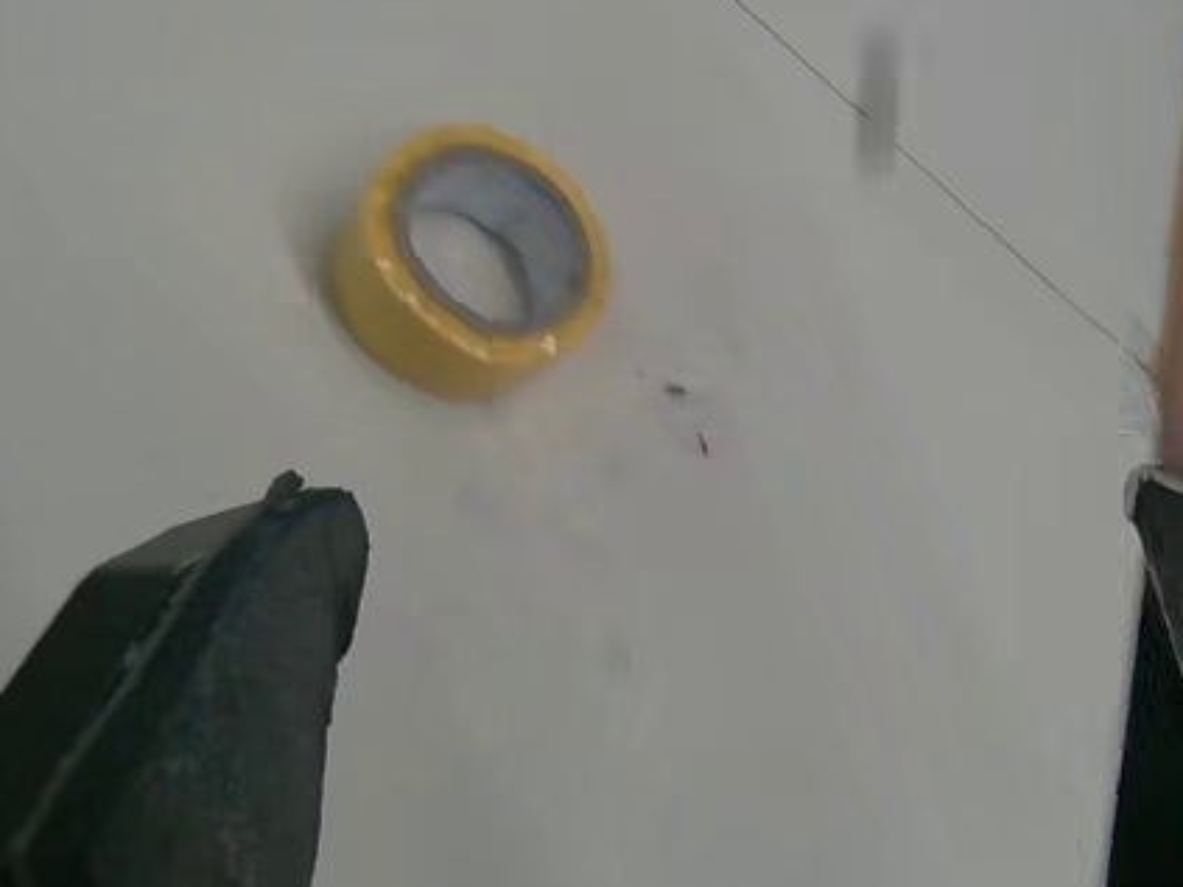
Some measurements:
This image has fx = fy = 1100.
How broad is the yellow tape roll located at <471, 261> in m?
0.043m
